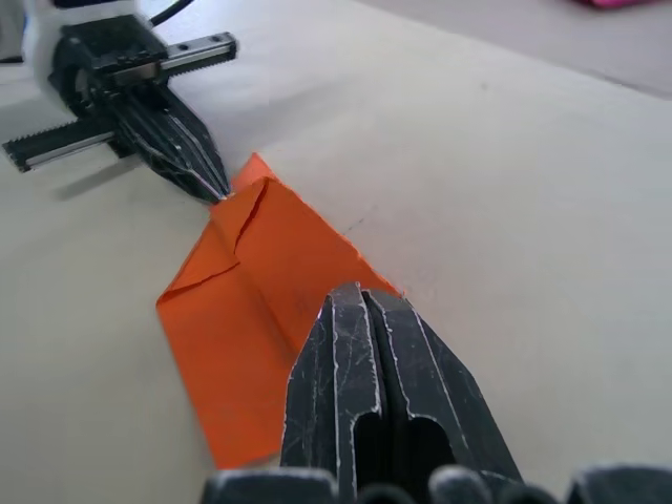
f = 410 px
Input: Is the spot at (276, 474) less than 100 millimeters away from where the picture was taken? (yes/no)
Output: yes
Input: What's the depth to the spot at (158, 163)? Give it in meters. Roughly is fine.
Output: 0.19 meters from the camera.
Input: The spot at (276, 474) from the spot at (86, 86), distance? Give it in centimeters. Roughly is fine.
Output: Close to 20 centimeters.
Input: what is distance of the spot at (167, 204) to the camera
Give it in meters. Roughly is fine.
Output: 0.20 meters or so.
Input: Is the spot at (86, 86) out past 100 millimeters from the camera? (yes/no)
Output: yes
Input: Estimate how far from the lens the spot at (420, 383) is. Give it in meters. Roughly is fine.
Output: About 0.06 meters.
